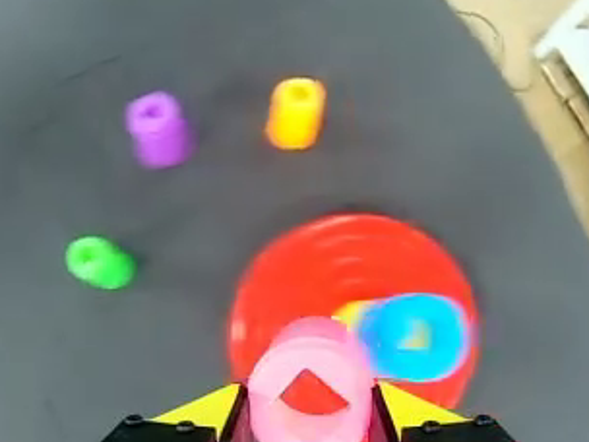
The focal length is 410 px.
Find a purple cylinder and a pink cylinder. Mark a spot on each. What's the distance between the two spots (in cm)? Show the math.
Purple cylinder: at (157, 128), depth: about 24.3 cm
Pink cylinder: at (309, 441), depth: about 11.3 cm
Difference in the image plane: about 16.8 cm
Depth difference = 24.3 - 11.3 = 13.0 cm
Straight-line distance = sqrt(difference in the image plane^2 + depth difference^2) = sqrt(16.8^2 + 13.0^2) = 21.2 cm
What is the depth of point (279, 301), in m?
0.264
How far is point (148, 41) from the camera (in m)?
0.310
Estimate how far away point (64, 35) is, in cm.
30.1
